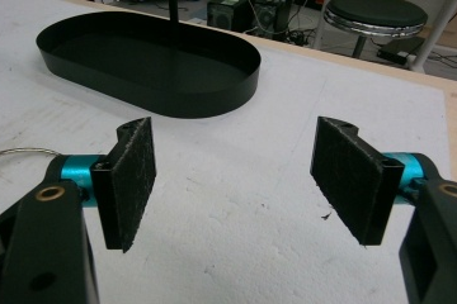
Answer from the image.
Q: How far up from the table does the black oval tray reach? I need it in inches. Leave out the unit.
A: 1.2
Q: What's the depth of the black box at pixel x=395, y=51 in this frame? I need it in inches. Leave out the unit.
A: 69.4
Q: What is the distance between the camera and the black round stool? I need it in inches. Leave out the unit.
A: 33.1
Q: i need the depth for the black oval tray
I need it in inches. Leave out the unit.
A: 14.0
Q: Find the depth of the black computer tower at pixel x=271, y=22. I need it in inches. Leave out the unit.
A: 62.2
